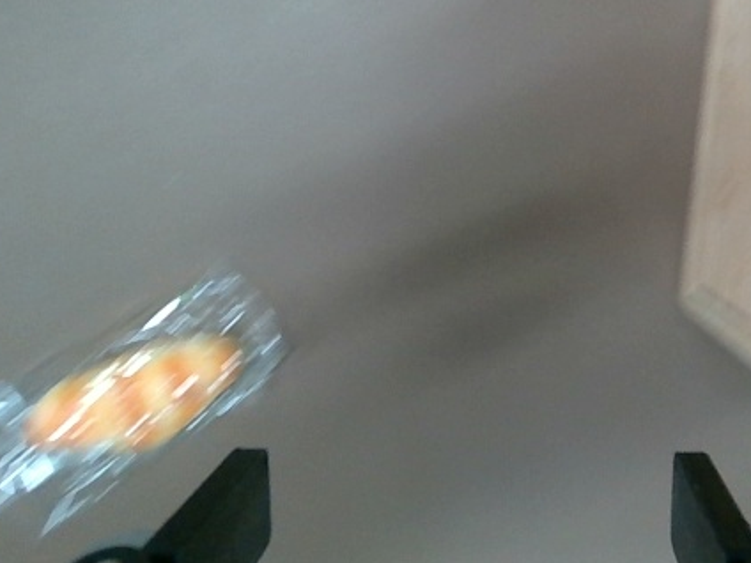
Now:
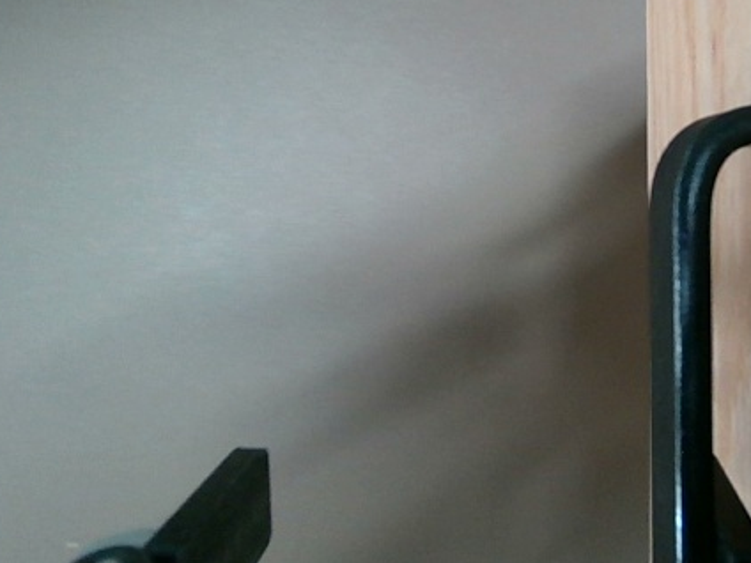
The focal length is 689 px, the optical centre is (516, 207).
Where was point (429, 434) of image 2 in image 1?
[432, 114]
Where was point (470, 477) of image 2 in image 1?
[461, 151]
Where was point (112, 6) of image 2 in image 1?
out of view
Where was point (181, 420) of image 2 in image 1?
[247, 77]
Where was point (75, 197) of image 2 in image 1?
out of view
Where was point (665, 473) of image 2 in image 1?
on the gripper
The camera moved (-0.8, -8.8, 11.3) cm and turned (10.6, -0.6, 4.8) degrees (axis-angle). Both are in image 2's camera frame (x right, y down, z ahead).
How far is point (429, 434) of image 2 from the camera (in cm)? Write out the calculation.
In image 1: (432, 114)
Lens distortion: small
Without the rotation = (432, 114) rotated by (-10.6, 0.6, -4.8) degrees = (438, 249)
Shift in y = 249 - 434 = -185 px
Pixels from centre = 249 - 207 = 42 px
Depth = (focal length * move down - pixels from centre * move ahead) / shift = (689 * (-8.8) - 42 * 11.3) / (-185) = (-6063.2 - 474.6) / (-185) = -6537.8 / (-185) = 35.3 cm
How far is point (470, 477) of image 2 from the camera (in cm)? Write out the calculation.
In image 1: (461, 151)
Lens distortion: small
Without the rotation = (461, 151) rotated by (-10.6, 0.6, -4.8) degrees = (469, 283)
Shift in y = 283 - 477 = -194 px
Pixels from centre = 283 - 207 = 76 px
Depth = (focal length * move down - pixels from centre * move ahead) / shift = (689 * (-8.8) - 76 * 11.3) / (-194) = (-6063.2 - 858.8) / (-194) = -6922 / (-194) = 35.7 cm
